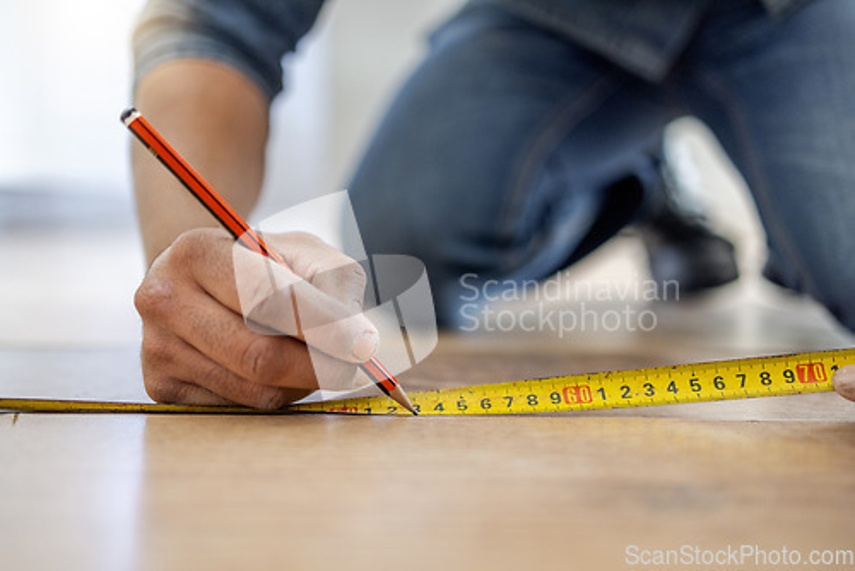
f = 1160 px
Q: Work out how far the orange pencil seen at <235, 224> is from the camera's viewpoint. Answer in cm. No need to be exact. Digits only.
A: 45
Q: By how much does the camera's distance to the shoe seen at <686, 255> exceed its distance to point <445, 274>? Answer in cm. No need to be exact. Digits only.
A: 26
Q: closer one? point <577, 144> / point <241, 65>
A: point <241, 65>
Q: Checking: how far is point <488, 400> from my camera right now? Answer in cm. No need to be exact. Digits only.
A: 51
